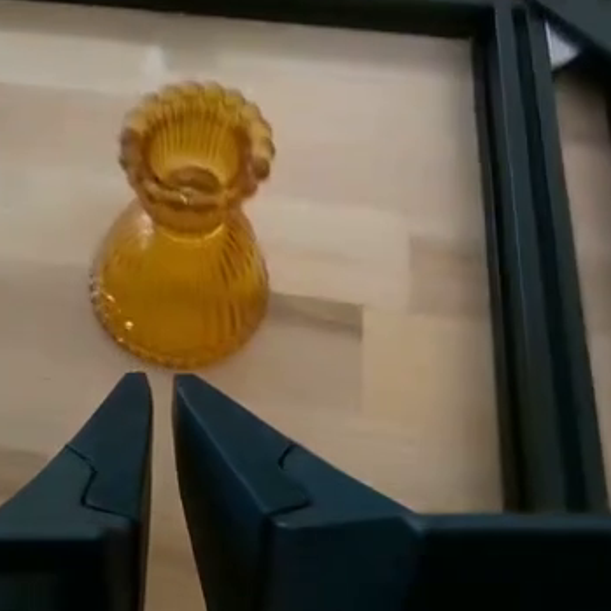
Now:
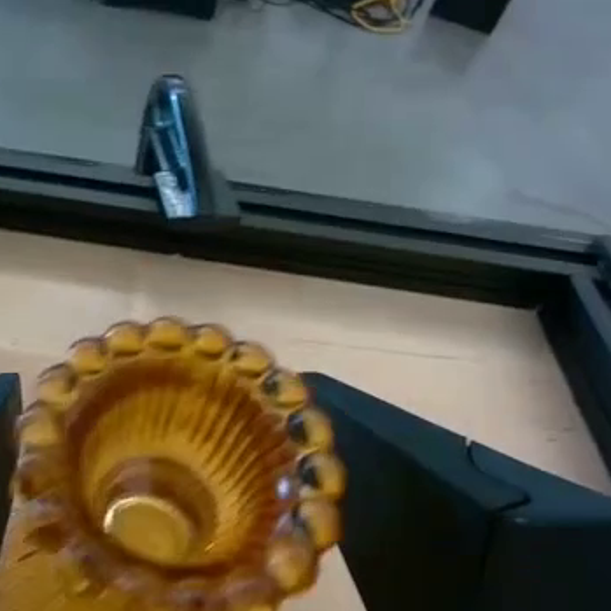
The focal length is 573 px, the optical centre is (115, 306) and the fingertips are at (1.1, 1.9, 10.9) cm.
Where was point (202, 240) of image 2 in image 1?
out of view
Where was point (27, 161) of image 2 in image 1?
out of view
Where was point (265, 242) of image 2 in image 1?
out of view
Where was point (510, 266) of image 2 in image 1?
[449, 2]
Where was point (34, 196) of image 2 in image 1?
out of view
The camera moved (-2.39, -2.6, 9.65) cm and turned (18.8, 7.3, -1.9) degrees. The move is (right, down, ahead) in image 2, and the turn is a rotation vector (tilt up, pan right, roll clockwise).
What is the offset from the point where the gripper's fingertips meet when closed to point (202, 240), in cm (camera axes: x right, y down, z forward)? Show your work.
Same point in image 1: out of view, so can't triangulate
Estimated depth ≈ 20.9 cm
Right of the camera = (x − centre x) × depth ÷ focal length = (202 − 115) × 20.9 ÷ 573 = 3.2 cm
Down from the camera = (y − centre y) × depth ÷ focal length = (240 − 306) × 20.9 ÷ 573 = -2.4 cm
From the fingertips = (right, down, depth) − fingertips = (3.2, -2.4, 20.9) − (1.1, 1.9, 10.9) = (2.1, -4.3, 10.0) cm
Between the fingers? no
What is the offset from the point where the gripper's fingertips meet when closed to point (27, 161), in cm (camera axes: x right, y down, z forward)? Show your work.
Same point in image 1: out of view, so can't triangulate
Estimated depth ≈ 21.8 cm
Right of the camera = (x − centre x) × depth ÷ focal length = (27 − 115) × 21.8 ÷ 573 = -3.3 cm
Down from the camera = (y − centre y) × depth ÷ focal length = (161 − 306) × 21.8 ÷ 573 = -5.5 cm
From the fingertips = (right, down, depth) − fingertips = (-3.3, -5.5, 21.8) − (1.1, 1.9, 10.9) = (-4.4, -7.4, 10.9) cm
Between the fingers? no
